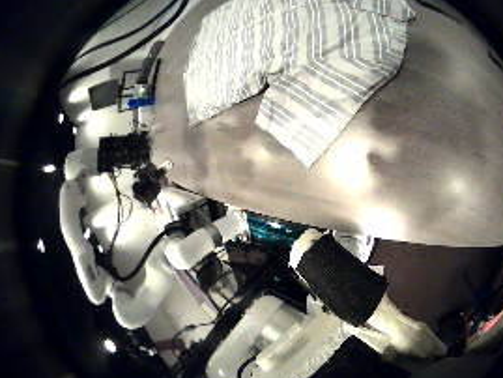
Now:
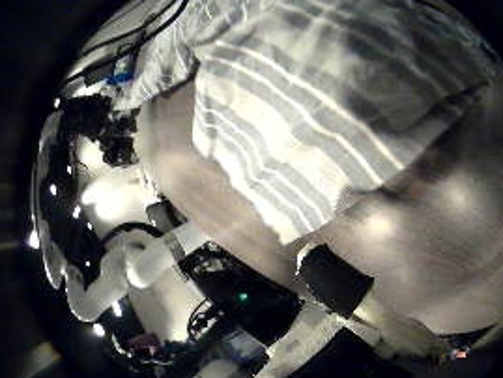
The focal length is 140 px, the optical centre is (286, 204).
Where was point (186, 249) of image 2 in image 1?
[223, 235]
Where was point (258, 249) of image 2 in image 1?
[297, 196]
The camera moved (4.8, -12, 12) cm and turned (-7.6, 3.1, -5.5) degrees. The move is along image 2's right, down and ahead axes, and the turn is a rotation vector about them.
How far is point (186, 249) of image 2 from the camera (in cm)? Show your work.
Same point in image 1: (223, 235)
Lens distortion: too large to triangulate
Depth by eye ≈ 37.8 cm
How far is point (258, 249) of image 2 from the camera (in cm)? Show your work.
Same point in image 1: (297, 196)
Lens distortion: small
Corrected for the turn = (297, 196) rotated by (7.6, -3.1, 5.5) degrees = (291, 178)
Shift in y = 178 - 249 = -71 px
Pixels from centre = 178 - 204 = -26 px
Depth = (focal length * move down - pixels from centre * move ahead) / shift = (140 * (-12) - (-26) * 12) / (-71) = (-1680 - (-312)) / (-71) = -1368 / (-71) = 19.3 cm
